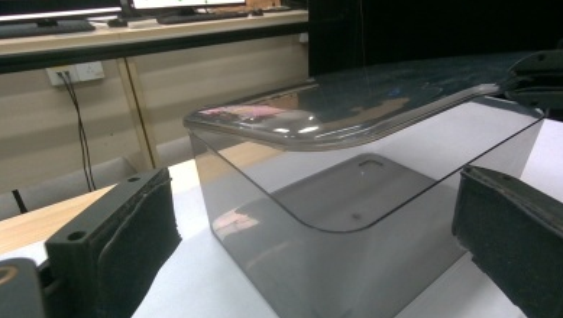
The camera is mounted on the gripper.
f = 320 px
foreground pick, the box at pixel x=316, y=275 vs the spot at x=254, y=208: The box at pixel x=316, y=275
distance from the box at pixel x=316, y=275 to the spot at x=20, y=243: 31 cm
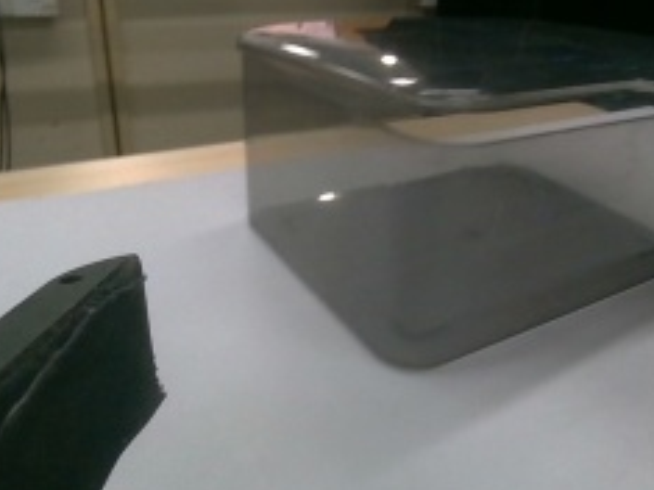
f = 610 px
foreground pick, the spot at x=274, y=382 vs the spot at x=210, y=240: The spot at x=274, y=382
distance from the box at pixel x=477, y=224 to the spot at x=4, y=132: 136 cm
